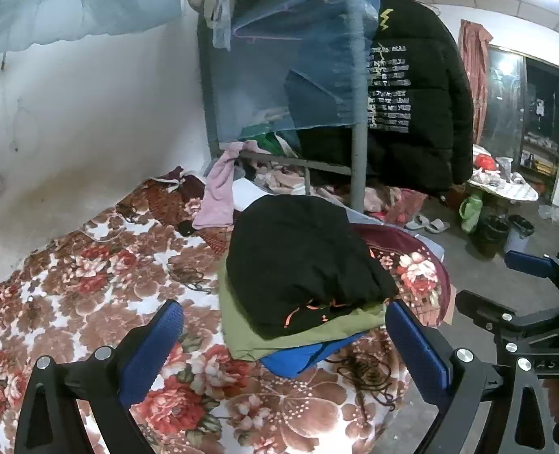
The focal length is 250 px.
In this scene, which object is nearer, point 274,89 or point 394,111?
point 394,111

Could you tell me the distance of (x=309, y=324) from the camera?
379 mm

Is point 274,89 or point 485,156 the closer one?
point 274,89

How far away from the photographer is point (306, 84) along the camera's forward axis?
0.757 metres

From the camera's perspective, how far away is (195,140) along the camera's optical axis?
1.225m

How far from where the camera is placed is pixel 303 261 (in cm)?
35.4

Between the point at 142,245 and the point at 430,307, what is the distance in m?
0.957

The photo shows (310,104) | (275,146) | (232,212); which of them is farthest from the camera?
(275,146)

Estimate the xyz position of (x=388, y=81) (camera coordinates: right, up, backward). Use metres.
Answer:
(0.333, 0.456, -0.628)

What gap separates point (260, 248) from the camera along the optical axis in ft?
1.321

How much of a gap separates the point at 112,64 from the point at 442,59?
1252 mm

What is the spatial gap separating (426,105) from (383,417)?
76.7 cm

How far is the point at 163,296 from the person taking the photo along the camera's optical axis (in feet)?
2.105

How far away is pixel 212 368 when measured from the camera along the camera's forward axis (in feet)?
1.434

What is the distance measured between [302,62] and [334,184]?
0.457 meters

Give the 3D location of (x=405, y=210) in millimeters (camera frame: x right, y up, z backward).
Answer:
(629, 84, -1135)

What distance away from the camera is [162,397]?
1.207ft

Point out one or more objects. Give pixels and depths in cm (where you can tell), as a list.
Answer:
- black padded jacket [410, 99]: 58.7 cm
- flowered bed cover [77, 274]: 71.5 cm
- grey bed-frame post [359, 164]: 74.5 cm
- cluttered table [503, 185]
